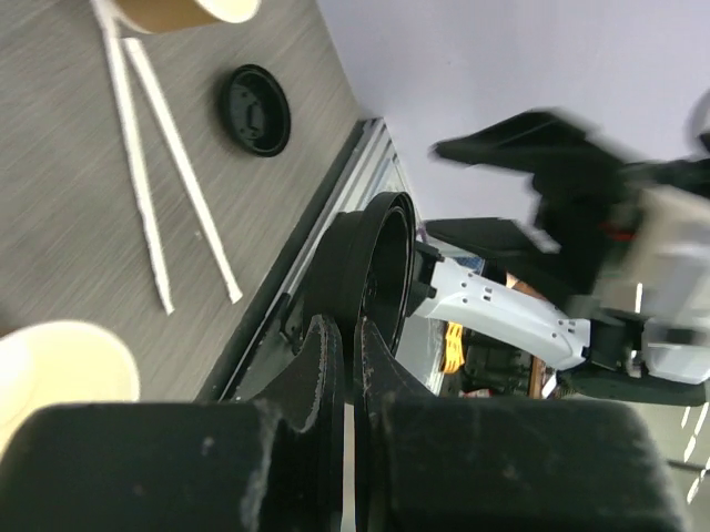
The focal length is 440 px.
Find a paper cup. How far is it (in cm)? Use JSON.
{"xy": [144, 16], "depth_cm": 31.5}
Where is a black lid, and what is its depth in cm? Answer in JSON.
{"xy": [255, 111], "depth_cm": 44.7}
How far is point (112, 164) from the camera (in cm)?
32.4
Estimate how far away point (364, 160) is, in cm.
67.4
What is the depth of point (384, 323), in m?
0.217
